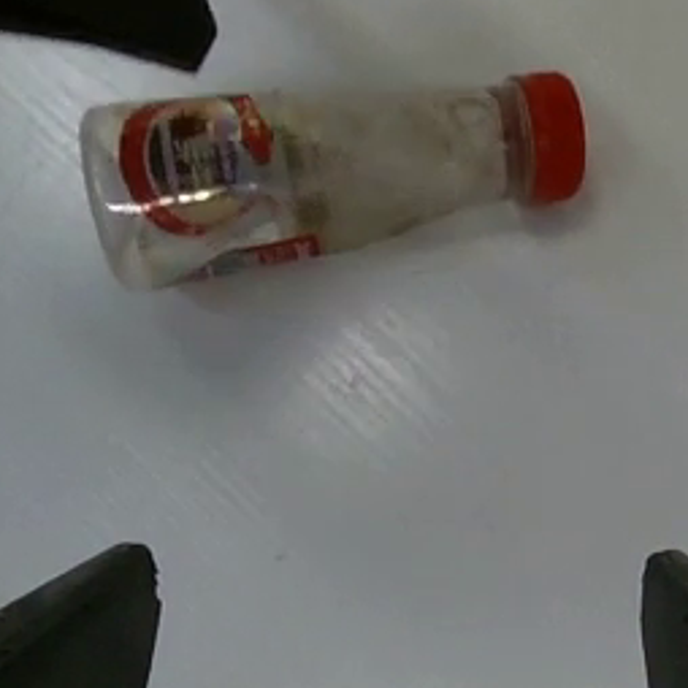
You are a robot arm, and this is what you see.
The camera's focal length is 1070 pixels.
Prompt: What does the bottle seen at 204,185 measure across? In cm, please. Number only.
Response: 4.8

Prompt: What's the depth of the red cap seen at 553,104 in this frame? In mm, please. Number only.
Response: 324

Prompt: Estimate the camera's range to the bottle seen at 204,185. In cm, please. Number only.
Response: 30.5

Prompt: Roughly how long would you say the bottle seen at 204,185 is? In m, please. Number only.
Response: 0.147

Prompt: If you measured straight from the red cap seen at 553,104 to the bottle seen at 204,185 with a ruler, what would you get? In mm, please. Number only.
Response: 108

